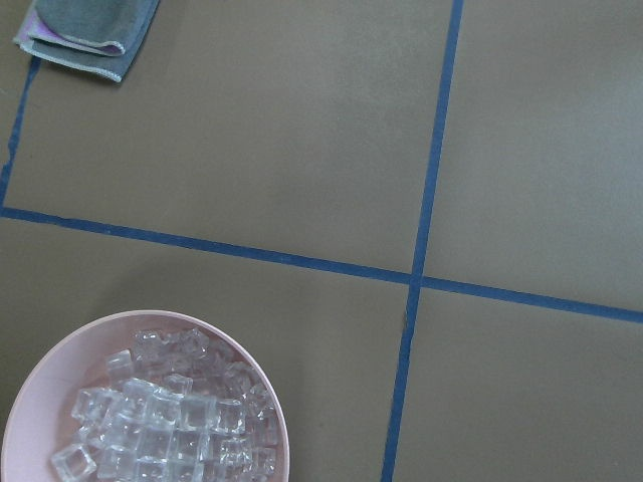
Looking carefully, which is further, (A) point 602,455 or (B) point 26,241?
(B) point 26,241

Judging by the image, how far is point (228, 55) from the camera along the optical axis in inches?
18.07

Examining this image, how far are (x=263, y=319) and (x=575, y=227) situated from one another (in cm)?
29.7

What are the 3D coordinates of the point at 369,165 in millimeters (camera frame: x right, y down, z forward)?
(44, -70, 439)

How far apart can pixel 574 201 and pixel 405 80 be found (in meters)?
0.194

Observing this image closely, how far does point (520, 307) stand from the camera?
417 mm

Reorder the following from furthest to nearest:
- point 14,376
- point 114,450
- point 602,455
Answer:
point 14,376
point 602,455
point 114,450

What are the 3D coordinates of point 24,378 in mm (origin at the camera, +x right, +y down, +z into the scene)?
(-273, 127, 424)

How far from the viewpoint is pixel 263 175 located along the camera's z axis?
44.2cm

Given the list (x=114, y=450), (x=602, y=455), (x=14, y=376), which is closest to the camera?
(x=114, y=450)

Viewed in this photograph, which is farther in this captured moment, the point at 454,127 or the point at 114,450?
the point at 454,127

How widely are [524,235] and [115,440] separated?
38.5 centimetres

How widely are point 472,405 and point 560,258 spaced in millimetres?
154

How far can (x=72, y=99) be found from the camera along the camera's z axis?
0.458m

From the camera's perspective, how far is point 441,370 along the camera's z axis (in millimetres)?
412

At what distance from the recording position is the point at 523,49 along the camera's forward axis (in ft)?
1.474

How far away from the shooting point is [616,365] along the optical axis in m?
0.408

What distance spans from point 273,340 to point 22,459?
0.673ft

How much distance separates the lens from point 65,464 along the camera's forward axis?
35.8 centimetres

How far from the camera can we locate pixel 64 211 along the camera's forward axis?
1.455 feet

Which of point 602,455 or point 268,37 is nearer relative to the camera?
point 602,455

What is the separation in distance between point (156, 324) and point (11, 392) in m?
0.182

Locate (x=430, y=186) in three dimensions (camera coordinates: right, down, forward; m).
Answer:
(0.101, -0.050, 0.435)
